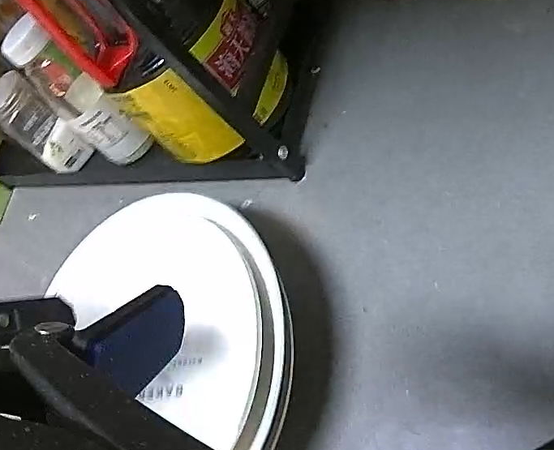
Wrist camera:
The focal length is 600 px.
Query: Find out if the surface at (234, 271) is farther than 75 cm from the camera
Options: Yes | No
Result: No
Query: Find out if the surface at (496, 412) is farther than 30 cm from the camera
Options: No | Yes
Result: No
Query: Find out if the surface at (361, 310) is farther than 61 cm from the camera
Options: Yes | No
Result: No
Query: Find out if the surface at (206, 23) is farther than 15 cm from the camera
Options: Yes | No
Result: Yes
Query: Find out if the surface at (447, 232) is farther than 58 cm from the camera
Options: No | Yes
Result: No
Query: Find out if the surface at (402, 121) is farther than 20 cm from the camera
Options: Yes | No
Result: Yes
